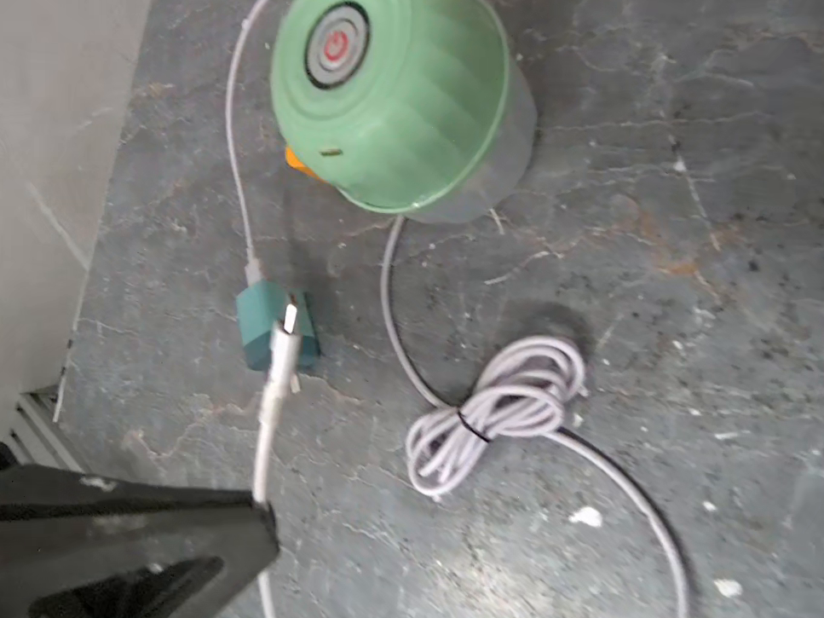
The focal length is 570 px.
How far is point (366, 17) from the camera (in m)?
0.201
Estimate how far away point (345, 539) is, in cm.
33.1
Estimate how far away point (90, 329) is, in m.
0.548
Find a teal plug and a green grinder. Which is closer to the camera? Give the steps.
Teal plug: pixel (264, 298), depth ~ 33.5 cm
Green grinder: pixel (400, 89), depth ~ 19.1 cm
Comparison: 19.1 < 33.5
Closer: green grinder
